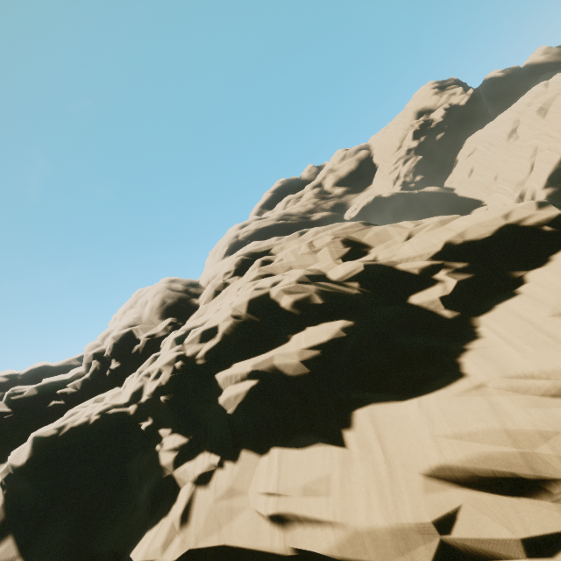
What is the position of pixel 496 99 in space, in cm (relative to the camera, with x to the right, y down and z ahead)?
(5277, -4420, 6850)

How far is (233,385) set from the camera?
1038cm

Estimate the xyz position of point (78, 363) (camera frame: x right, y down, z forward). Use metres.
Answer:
(-33.92, 13.91, 47.09)

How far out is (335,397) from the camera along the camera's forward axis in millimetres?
8812

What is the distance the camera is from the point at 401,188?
61.7 metres

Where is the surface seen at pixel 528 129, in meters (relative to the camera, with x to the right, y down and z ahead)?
(40.22, -24.56, 45.56)

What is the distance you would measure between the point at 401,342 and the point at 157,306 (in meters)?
18.6

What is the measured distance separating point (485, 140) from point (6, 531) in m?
72.7

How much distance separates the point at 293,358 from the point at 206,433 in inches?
197

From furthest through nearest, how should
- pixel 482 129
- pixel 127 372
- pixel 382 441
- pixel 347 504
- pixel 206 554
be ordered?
1. pixel 482 129
2. pixel 127 372
3. pixel 206 554
4. pixel 382 441
5. pixel 347 504

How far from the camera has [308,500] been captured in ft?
22.7

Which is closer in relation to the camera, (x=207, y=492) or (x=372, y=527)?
(x=372, y=527)

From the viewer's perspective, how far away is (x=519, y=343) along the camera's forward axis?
7.42m

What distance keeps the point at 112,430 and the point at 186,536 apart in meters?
6.56

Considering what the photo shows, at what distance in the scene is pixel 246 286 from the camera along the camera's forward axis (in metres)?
16.3

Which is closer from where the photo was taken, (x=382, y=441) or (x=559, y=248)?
(x=382, y=441)

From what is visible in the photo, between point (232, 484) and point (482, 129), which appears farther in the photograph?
point (482, 129)

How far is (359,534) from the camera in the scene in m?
5.83

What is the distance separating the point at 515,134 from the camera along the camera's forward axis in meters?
47.5

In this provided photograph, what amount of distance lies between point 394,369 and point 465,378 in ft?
6.55

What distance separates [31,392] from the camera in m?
18.7

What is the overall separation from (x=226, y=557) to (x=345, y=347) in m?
6.94

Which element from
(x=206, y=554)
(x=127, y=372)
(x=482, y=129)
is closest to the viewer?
(x=206, y=554)
